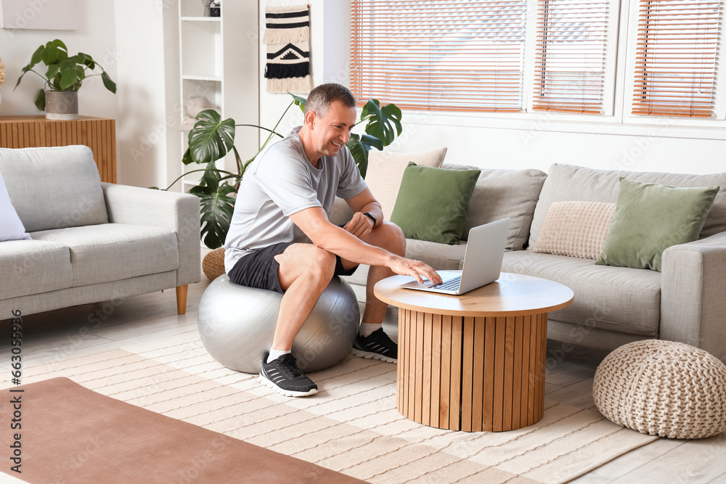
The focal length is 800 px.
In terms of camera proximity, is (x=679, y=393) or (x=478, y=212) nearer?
(x=679, y=393)

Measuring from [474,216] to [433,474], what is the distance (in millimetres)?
1910

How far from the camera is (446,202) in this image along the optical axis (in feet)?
12.7

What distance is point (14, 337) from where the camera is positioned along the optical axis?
12.0ft

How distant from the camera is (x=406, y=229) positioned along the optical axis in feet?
12.9

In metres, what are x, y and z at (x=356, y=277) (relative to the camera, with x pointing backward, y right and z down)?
(-3.88, -0.03, 0.17)

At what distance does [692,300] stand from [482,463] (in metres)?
1.08

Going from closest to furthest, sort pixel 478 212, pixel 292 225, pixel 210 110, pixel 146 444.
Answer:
pixel 146 444, pixel 292 225, pixel 478 212, pixel 210 110

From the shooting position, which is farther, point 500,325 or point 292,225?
point 292,225

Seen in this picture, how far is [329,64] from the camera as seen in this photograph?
5371mm

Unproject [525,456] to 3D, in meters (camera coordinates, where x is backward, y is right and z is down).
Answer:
(-2.42, 0.49, 0.66)

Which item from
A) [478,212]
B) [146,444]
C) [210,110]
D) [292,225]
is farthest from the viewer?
[210,110]

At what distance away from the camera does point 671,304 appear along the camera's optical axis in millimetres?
2926

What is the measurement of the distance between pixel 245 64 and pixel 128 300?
2131mm

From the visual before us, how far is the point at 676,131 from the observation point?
3947 mm

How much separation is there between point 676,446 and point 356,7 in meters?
3.80

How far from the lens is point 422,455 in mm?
2422

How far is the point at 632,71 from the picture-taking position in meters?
4.15

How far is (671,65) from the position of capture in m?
4.03

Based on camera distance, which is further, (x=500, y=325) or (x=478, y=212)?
(x=478, y=212)

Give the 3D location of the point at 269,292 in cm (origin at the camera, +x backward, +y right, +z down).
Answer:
(-307, -36, 19)

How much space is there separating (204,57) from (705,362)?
14.9 ft

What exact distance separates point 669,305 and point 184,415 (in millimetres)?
1789
